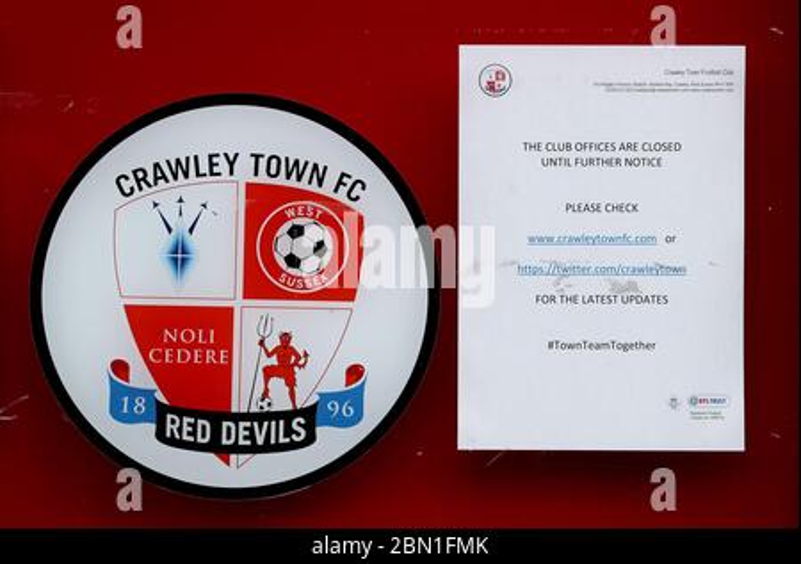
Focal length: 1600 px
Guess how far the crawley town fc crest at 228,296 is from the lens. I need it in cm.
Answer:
117.7 cm
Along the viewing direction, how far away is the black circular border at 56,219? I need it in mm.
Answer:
1171 mm
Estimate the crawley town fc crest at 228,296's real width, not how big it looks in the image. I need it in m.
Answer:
0.293 m
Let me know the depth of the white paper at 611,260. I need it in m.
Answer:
1.179 m
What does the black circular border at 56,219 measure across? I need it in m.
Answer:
0.297 m
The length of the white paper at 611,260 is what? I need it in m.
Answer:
0.297 m
